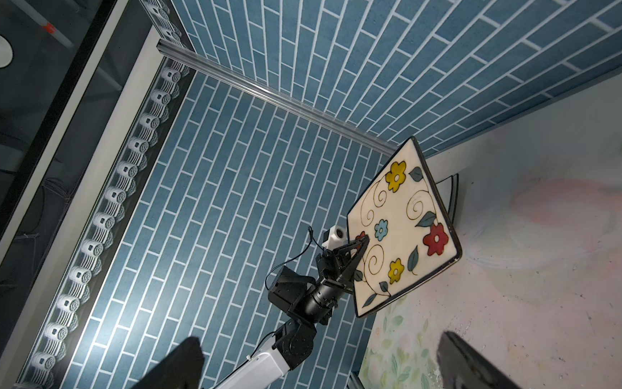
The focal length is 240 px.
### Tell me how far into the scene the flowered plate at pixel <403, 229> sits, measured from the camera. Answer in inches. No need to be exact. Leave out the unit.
14

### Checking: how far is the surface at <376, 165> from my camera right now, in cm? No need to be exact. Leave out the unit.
89

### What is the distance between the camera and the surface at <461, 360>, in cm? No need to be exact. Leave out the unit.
7

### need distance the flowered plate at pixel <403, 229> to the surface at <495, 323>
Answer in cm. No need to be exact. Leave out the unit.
24

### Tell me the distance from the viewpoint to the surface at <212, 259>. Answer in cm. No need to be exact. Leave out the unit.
77

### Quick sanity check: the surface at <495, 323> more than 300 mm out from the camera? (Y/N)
Y

